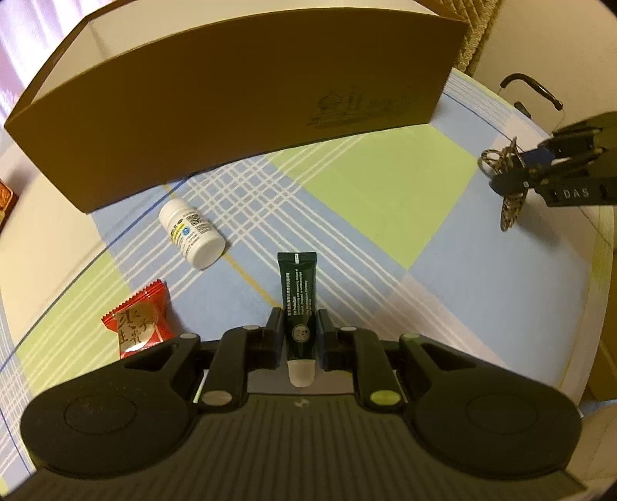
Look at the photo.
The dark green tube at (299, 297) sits 14.4 centimeters from the camera.
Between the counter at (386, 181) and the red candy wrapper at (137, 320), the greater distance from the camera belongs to the counter.
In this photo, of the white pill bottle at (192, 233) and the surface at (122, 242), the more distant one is the surface at (122, 242).
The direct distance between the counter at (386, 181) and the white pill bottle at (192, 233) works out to 14.9 centimeters.
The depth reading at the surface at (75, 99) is 11.3 centimeters.
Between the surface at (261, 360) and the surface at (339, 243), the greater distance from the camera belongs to the surface at (339, 243).
